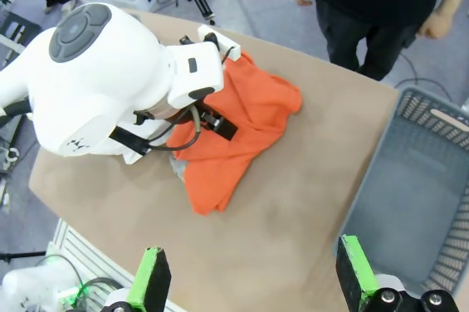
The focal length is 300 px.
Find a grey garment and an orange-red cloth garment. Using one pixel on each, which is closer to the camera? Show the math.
Grey garment: at (344, 31), depth ≈ 79.9 cm
Orange-red cloth garment: at (257, 99), depth ≈ 52.7 cm
Comparison: 52.7 < 79.9
Closer: orange-red cloth garment
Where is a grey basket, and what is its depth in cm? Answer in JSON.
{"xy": [417, 216], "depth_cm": 52.3}
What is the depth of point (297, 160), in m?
0.577
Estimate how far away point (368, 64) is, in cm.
102.0
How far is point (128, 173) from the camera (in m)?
0.638
